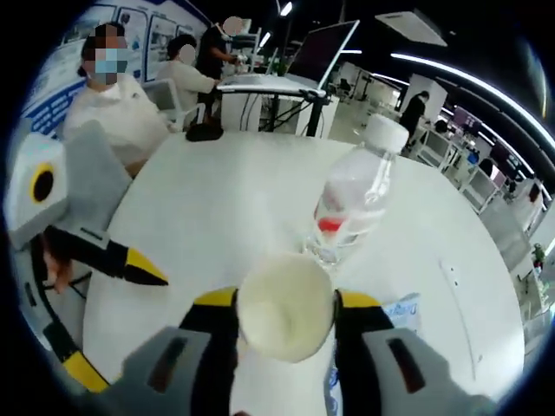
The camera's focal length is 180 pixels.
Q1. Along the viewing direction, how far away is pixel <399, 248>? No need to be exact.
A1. About 26 cm.

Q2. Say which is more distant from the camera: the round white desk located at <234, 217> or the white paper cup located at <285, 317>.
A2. The round white desk.

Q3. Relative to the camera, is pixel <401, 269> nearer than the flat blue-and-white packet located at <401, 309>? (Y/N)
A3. N.

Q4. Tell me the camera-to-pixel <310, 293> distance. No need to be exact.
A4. About 11 cm.

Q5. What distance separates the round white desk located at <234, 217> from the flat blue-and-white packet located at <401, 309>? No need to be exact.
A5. About 25 cm.

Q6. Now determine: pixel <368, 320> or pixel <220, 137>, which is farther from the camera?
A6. Pixel <220, 137>.

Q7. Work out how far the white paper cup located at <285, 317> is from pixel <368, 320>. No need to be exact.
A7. About 5 cm.

